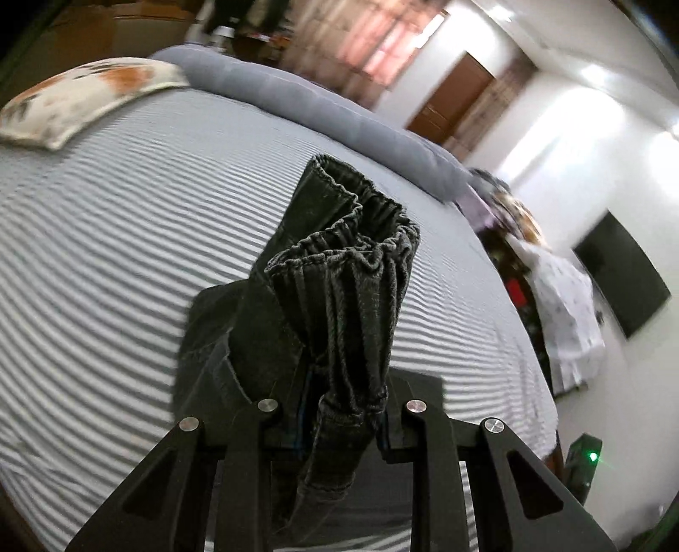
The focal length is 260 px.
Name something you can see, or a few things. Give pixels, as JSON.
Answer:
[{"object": "pants", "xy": [344, 297]}, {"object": "striped bed", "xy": [106, 238]}]

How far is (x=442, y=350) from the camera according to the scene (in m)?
0.46

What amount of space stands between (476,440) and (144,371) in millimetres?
264

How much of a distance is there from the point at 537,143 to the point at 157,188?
3537 mm

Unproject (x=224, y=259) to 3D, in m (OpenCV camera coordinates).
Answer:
(-0.156, -0.037, 0.323)

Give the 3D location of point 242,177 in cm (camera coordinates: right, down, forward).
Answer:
(-19.3, -21.5, 45.4)

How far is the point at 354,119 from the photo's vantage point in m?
0.88

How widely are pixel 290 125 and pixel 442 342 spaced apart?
836mm

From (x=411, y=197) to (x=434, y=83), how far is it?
3.03m

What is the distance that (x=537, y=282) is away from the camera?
146.5cm

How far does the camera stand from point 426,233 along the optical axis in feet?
2.55

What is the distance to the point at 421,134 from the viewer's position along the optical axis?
3.12 meters

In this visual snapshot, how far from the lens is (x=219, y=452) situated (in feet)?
0.19

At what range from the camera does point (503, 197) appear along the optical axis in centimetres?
200.1

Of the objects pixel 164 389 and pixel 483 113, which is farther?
pixel 483 113

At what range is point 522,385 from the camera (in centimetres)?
57.2

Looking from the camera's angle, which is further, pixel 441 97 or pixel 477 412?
pixel 441 97

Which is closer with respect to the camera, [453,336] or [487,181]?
[453,336]
